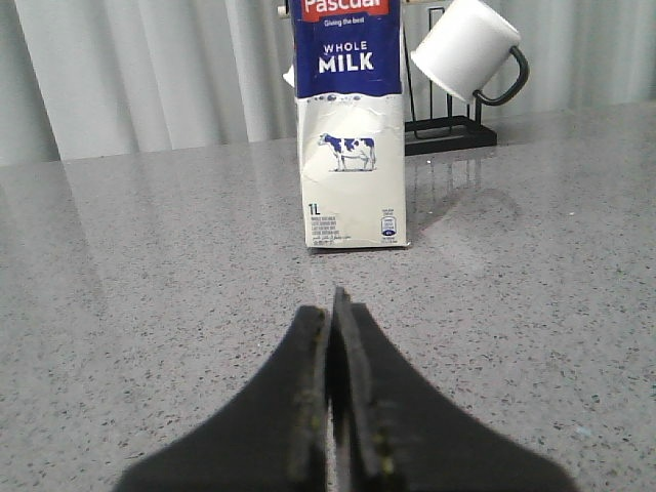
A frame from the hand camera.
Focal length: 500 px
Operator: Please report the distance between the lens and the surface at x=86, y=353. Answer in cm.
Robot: 28.6 cm
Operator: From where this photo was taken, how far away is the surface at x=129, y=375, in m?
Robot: 0.262 m
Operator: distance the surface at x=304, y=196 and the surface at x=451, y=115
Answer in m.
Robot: 0.425 m
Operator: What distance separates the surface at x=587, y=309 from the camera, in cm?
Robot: 27.3 cm
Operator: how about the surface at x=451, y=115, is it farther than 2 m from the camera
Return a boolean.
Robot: false
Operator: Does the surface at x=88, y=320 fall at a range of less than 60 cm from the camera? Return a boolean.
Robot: true
